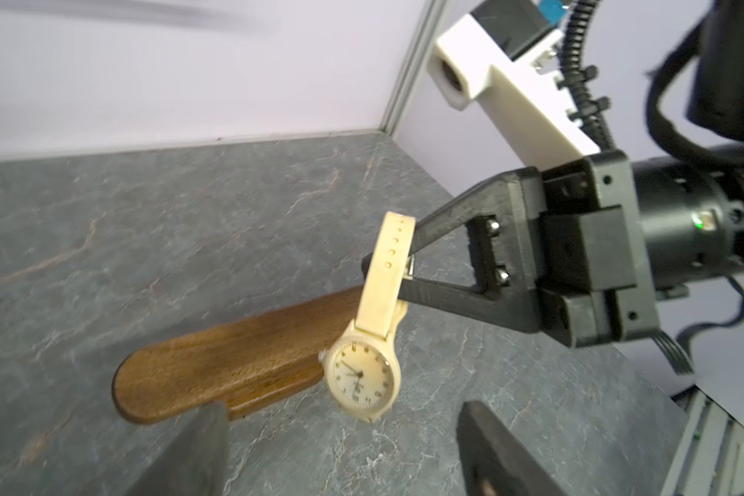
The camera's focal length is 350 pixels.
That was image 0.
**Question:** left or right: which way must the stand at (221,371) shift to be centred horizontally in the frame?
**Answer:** right

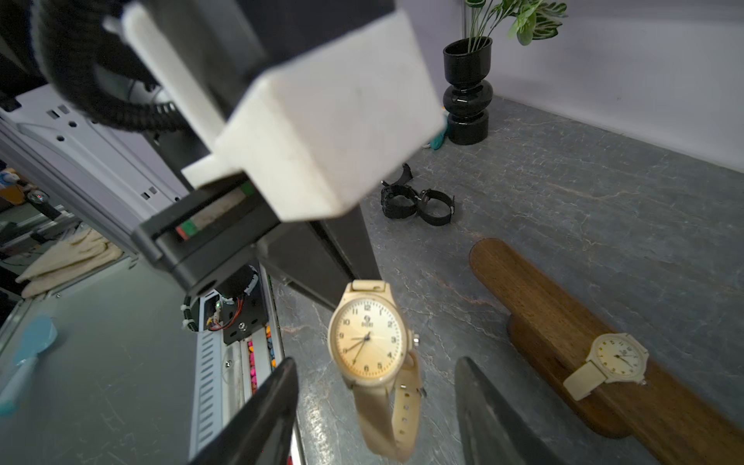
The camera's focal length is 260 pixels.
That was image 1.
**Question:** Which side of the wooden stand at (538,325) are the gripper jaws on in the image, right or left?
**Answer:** left

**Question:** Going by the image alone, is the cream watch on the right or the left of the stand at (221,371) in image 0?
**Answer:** right

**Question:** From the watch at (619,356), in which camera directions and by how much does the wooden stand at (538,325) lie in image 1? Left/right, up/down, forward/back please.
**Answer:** left by 3.6 cm, then up by 0.8 cm, then forward by 4.1 cm

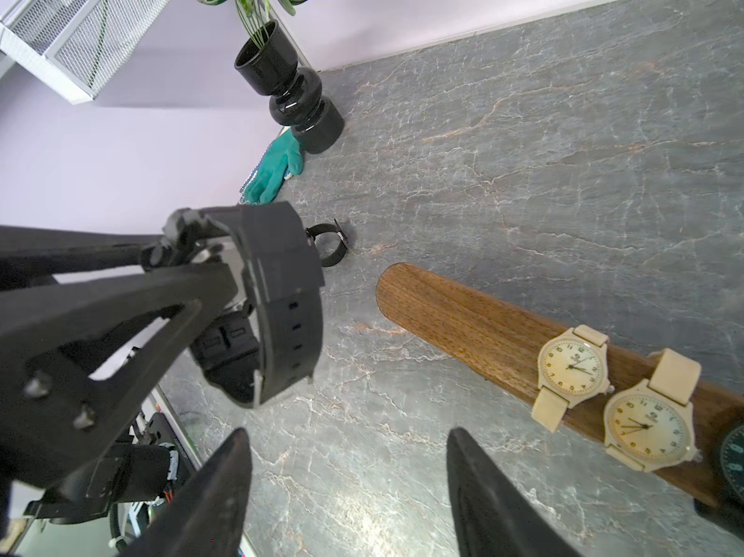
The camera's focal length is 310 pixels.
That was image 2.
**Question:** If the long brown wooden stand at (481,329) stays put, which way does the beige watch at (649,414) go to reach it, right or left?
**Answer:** left

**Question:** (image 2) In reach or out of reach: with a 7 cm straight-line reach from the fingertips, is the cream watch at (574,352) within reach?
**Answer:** nope

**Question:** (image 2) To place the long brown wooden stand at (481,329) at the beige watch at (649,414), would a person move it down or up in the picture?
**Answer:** down

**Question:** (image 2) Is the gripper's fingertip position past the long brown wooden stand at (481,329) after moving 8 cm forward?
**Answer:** nope

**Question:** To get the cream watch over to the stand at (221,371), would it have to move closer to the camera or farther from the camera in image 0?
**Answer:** farther

